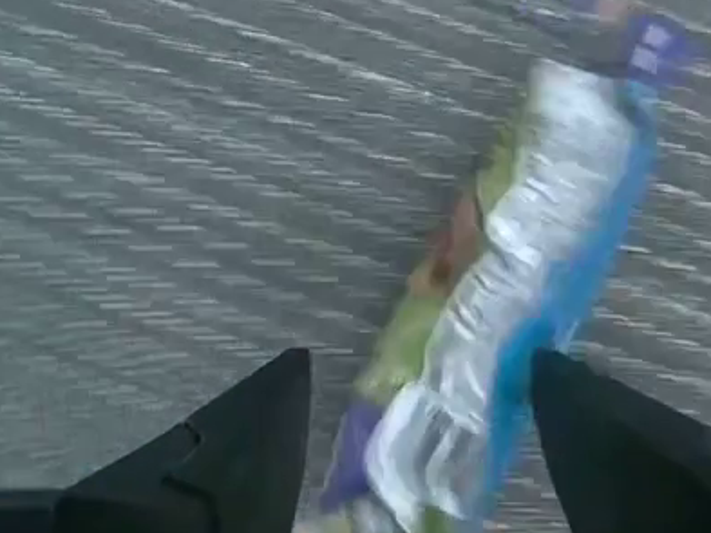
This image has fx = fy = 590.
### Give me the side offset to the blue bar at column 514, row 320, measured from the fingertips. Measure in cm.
Estimate: 1.5 centimetres to the right.

